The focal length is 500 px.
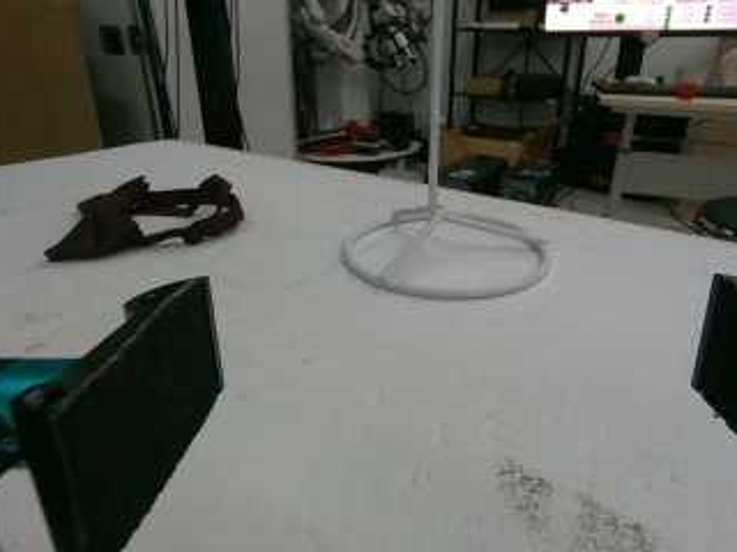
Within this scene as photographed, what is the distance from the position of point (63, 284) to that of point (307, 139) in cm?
295.9

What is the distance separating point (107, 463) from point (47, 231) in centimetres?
38.7

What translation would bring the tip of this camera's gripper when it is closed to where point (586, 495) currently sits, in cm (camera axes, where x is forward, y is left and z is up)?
(4.6, -5.4, -6.5)

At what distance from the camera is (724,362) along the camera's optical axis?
77 mm

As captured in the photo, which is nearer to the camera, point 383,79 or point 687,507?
point 687,507

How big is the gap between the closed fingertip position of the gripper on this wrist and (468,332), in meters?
0.142

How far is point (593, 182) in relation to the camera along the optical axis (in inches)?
109.71

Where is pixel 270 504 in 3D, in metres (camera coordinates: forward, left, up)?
(0.161, 0.031, -0.073)

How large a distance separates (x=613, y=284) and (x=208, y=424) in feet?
0.771

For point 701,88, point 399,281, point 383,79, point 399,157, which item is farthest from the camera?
point 383,79

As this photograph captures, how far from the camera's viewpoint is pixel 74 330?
25.8 centimetres

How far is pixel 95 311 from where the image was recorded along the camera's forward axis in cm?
27.4

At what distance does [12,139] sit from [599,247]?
200.5cm

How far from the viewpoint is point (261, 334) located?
25.0 cm

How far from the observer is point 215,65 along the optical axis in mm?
1359

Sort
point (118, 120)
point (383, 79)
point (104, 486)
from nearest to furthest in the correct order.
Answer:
point (104, 486)
point (118, 120)
point (383, 79)

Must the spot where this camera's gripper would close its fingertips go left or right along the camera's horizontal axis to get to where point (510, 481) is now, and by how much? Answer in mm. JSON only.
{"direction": "right", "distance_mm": 31}

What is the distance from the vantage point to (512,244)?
0.351 m

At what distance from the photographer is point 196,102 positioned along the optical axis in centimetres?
153.5

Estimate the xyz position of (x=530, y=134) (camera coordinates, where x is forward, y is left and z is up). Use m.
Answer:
(2.610, -0.869, 0.756)

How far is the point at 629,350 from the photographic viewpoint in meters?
0.229

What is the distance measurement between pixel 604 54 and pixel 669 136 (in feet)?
2.811

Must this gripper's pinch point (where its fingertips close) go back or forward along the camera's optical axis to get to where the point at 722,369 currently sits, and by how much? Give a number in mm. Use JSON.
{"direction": "back", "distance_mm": 34}

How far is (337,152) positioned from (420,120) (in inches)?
32.05

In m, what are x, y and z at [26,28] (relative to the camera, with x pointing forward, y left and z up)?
(1.702, 1.111, 0.809)

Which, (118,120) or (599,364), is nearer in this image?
(599,364)

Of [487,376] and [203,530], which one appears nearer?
[203,530]
